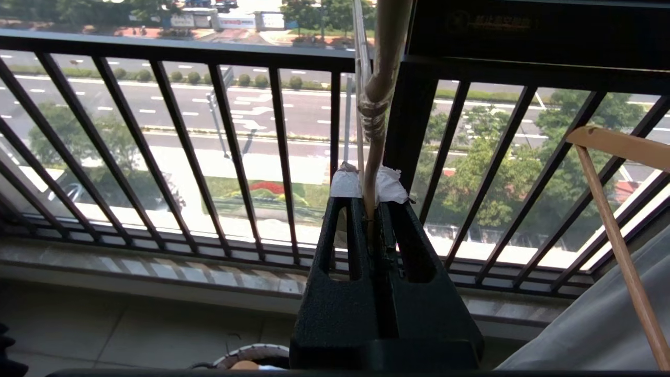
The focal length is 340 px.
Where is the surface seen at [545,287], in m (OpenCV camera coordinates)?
(0.712, 0.338, 1.144)

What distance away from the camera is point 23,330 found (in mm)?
1412

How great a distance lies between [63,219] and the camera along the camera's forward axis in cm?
133.0

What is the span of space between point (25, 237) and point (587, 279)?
2.144 meters

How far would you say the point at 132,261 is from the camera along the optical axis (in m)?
1.298

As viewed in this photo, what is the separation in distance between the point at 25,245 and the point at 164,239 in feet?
2.030

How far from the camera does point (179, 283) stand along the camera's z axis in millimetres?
1266

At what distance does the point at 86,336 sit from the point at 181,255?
1.950 ft

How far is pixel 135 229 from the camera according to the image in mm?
1282

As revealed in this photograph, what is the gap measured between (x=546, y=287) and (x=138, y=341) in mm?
1583

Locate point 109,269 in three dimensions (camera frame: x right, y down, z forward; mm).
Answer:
(-874, 309, 1282)

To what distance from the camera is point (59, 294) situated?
59.12 inches

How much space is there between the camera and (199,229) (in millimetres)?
1211

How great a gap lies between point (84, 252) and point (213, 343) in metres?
0.626

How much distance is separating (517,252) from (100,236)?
1.550 meters

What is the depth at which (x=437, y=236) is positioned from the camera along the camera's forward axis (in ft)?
3.729

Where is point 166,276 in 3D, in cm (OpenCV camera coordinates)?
(-64.6, 33.0, 126.7)

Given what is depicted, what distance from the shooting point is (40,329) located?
141.6 cm
